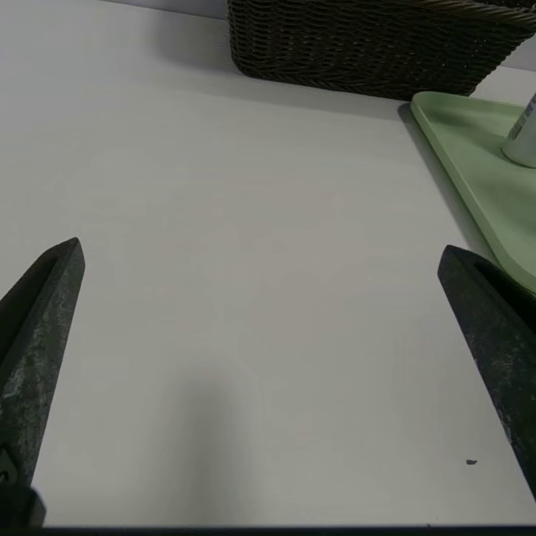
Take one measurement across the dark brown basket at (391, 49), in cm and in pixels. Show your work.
Real size ≈ 24.5 cm
Edge pixels: (231, 49), (514, 49)
Size in pixels = 514 - 231 = 283 px
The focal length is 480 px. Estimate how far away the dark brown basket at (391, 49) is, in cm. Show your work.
Depth = focal length * real size / size in pixels = 480 * 24.5 / 283 = 41.6 cm
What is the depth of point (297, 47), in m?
0.422
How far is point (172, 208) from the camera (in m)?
0.292
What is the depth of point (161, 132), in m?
0.356
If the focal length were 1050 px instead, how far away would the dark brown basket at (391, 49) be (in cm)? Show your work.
Depth = focal length * real size / size in pixels = 1050 * 24.5 / 283 = 90.9 cm
